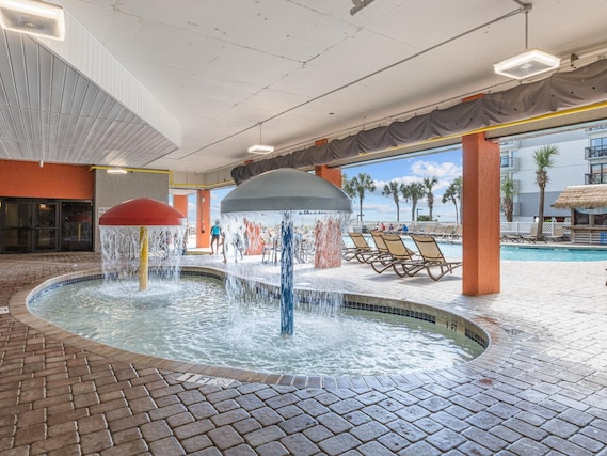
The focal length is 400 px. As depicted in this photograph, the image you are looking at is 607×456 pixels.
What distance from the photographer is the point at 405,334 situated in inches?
183

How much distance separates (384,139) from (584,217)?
1954 cm

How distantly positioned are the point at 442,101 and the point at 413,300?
3490 millimetres

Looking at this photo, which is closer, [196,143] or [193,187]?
[196,143]

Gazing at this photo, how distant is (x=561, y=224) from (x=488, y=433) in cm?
2538

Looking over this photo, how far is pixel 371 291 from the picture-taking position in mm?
6449

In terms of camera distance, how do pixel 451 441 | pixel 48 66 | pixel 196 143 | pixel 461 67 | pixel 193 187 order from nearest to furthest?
pixel 451 441, pixel 48 66, pixel 461 67, pixel 196 143, pixel 193 187

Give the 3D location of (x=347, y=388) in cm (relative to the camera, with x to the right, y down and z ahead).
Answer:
(30, 108, 268)

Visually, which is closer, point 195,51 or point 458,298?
point 195,51

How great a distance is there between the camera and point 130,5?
12.3 feet

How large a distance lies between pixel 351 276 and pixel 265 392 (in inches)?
240

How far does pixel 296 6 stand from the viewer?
375cm

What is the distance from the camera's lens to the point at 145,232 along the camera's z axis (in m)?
7.24

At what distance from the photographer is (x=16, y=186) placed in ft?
42.0

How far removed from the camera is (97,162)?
10546mm

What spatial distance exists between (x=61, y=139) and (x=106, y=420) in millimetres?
6869

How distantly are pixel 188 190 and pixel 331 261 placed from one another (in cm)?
1092

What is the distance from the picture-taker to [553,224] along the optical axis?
2295 cm

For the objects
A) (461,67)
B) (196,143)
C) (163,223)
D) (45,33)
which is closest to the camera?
(45,33)

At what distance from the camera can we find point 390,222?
3205 centimetres

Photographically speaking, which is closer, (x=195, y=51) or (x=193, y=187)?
(x=195, y=51)

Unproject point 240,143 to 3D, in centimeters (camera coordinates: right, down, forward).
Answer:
(-167, -224, 1055)

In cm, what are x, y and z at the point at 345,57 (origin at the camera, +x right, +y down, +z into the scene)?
(52, -212, 492)
